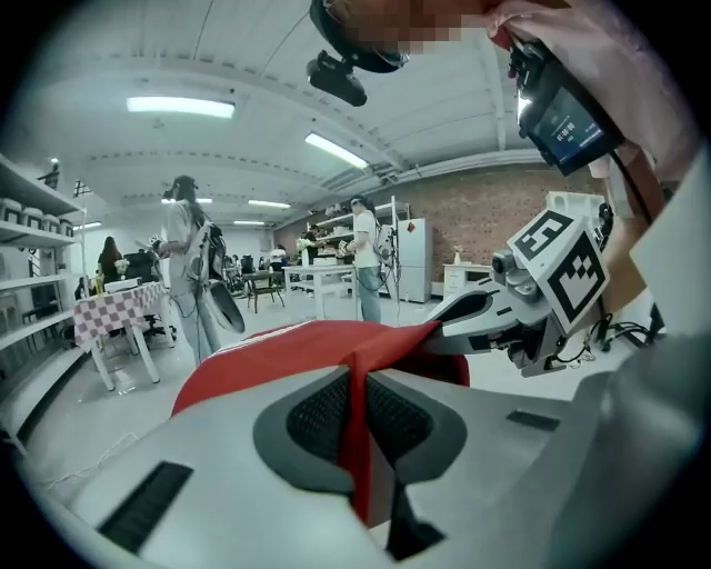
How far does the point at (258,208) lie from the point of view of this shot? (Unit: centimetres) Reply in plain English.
The depth of the point at (258,208) is 487.0 cm.
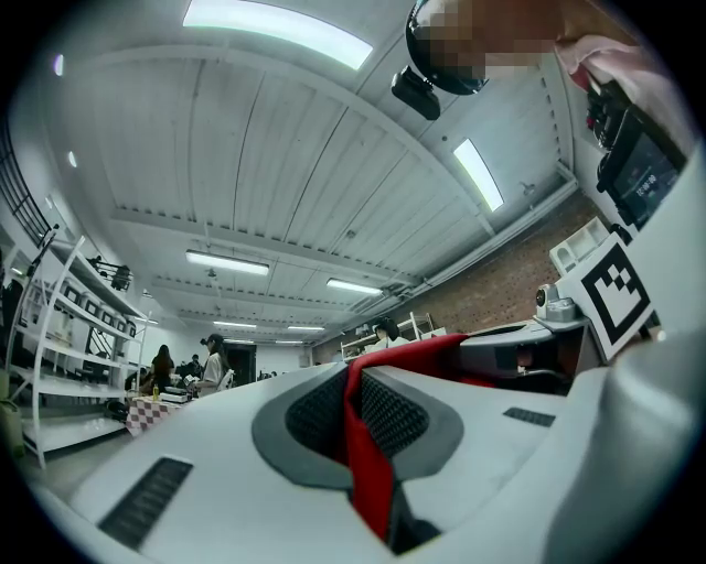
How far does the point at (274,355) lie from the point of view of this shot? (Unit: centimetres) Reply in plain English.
The depth of the point at (274,355) is 525.6 cm.
